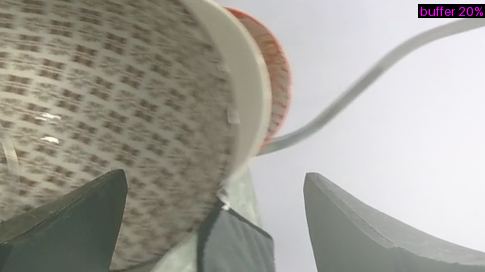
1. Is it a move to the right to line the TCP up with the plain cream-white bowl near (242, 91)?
yes
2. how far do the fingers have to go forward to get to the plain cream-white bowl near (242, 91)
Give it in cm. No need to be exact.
approximately 6 cm
